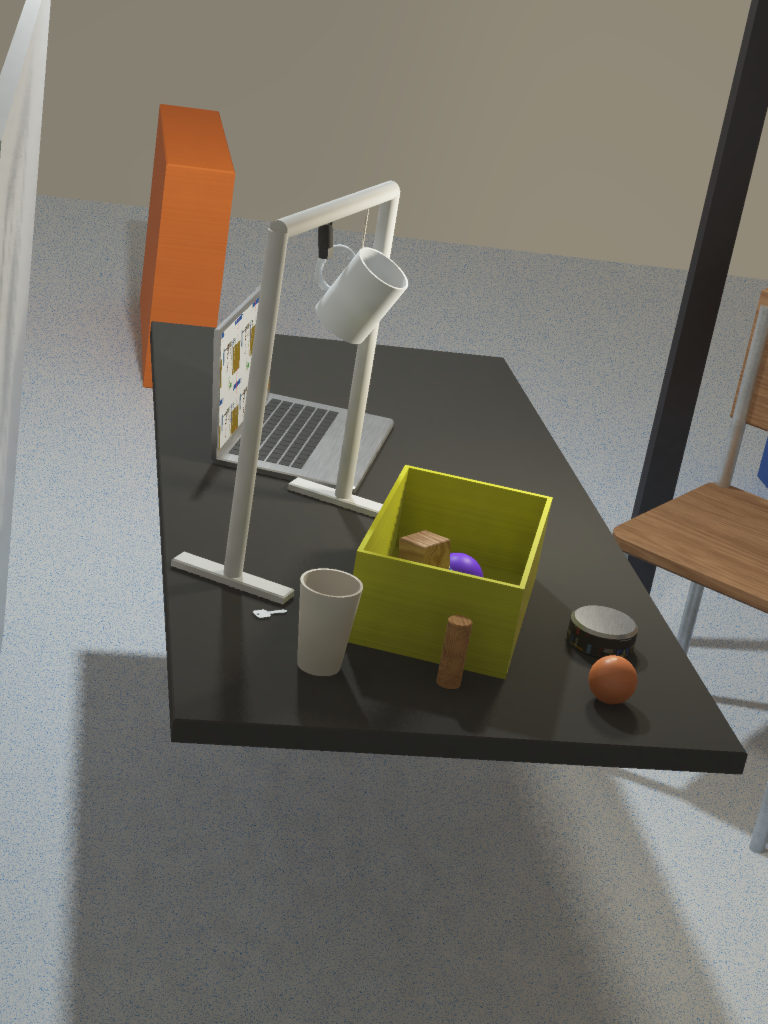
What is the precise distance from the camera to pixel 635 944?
8.711 feet

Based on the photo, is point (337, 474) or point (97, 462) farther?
point (97, 462)

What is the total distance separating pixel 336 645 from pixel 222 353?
645mm

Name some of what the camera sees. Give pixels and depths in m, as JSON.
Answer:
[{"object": "cylinder", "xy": [454, 652], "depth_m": 1.944}, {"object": "cube", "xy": [426, 549], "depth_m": 2.004}]

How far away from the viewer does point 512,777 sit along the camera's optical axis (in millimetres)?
3052

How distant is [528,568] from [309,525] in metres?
0.417

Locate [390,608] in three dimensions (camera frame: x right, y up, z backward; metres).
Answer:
(0.008, -0.114, -2.005)

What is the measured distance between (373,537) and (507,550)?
27.6cm

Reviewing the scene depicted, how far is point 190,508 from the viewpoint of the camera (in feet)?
7.602

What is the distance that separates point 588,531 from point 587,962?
67.4cm

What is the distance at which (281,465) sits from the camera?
247.7cm

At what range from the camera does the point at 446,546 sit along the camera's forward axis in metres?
2.027

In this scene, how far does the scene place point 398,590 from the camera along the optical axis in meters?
1.994

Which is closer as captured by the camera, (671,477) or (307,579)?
(307,579)

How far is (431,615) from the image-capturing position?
78.63 inches

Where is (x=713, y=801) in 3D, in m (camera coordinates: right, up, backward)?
(0.598, -0.525, -3.083)

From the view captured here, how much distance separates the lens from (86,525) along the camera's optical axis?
373.8 cm

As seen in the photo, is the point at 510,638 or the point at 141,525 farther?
the point at 141,525
